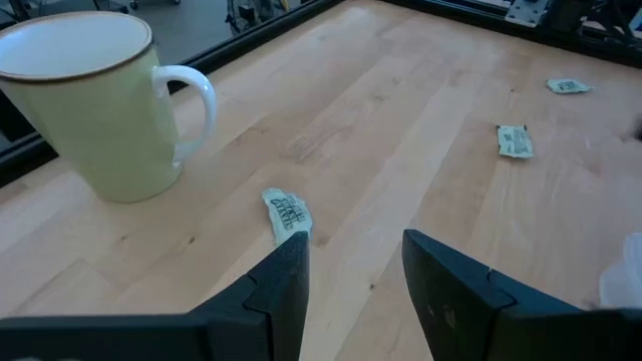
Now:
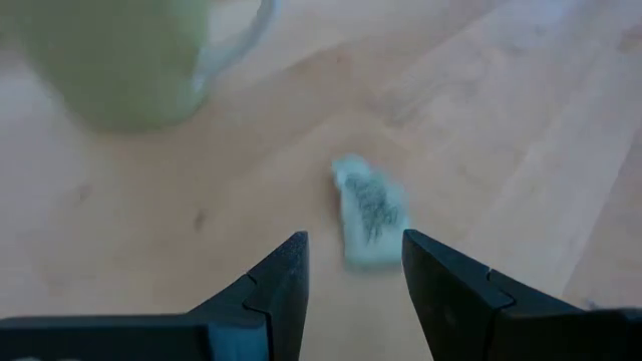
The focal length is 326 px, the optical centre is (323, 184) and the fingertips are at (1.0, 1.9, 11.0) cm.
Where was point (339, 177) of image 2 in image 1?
[266, 201]
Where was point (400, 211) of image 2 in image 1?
[304, 212]
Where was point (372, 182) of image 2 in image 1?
[286, 200]
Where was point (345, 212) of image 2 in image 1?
[272, 219]
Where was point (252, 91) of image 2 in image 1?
[210, 162]
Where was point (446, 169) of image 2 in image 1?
[333, 183]
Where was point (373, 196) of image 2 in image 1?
[287, 207]
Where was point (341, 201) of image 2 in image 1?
[269, 214]
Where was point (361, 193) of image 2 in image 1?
[279, 207]
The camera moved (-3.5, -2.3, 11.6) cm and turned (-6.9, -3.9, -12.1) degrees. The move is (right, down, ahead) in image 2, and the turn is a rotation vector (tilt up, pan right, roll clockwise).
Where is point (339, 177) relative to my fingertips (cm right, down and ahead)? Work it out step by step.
In image 1: (266, 201)
Lens distortion: small
Corrected for the turn = (266, 201) rotated by (6.9, 3.9, 12.1) degrees = (290, 152)
Shift in x = 290 - 339 = -49 px
Pixels from centre = 290 - 323 = -33 px
Depth = (focal length × move right - pixels from centre × move ahead) / shift = (326 × (-3.5) - (-33) × 11.6) / (-49) = (-1141 - (-382.8)) / (-49) = -758.2 / (-49) = 15.5 cm
Right of the camera = (x - centre x) × depth / focal length = (339 - 323) × 15.5 / 326 = 0.8 cm
Down from the camera = (y - centre y) × depth / focal length = (177 - 184) × 15.5 / 326 = -0.3 cm
From the fingertips = (right, down, depth) - fingertips = (0.8, -0.3, 15.5) - (1.0, 1.9, 11.0) = (-0.2, -2.2, 4.5) cm
Would the fingertips close on that exact spot? no
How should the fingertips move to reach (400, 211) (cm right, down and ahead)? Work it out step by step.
In image 1: (304, 212)
Lens distortion: small
Corrected for the turn = (304, 212) rotated by (6.9, 3.9, 12.1) degrees = (325, 171)
Shift in x = 325 - 400 = -75 px
Pixels from centre = 325 - 323 = 2 px
Depth = (focal length × move right - pixels from centre × move ahead) / shift = (326 × (-3.5) - 2 × 11.6) / (-75) = (-1141 - 23.2) / (-75) = -1164.2 / (-75) = 15.5 cm
Right of the camera = (x - centre x) × depth / focal length = (400 - 323) × 15.5 / 326 = 3.7 cm
Down from the camera = (y - centre y) × depth / focal length = (211 - 184) × 15.5 / 326 = 1.3 cm
From the fingertips = (right, down, depth) - fingertips = (3.7, 1.3, 15.5) - (1.0, 1.9, 11.0) = (2.7, -0.6, 4.5) cm
Would the fingertips close on that exact spot? no
